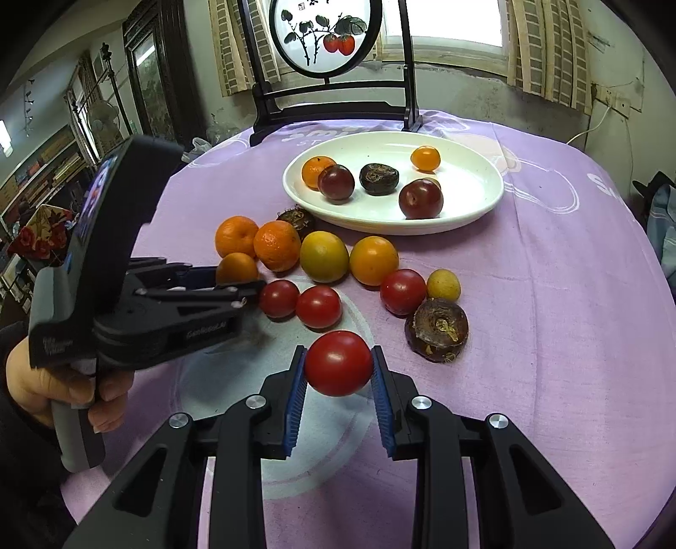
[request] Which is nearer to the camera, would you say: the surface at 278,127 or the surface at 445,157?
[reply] surface at 445,157
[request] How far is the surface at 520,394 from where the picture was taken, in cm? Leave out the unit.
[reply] 12.7
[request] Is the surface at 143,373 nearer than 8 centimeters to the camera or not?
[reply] Nope
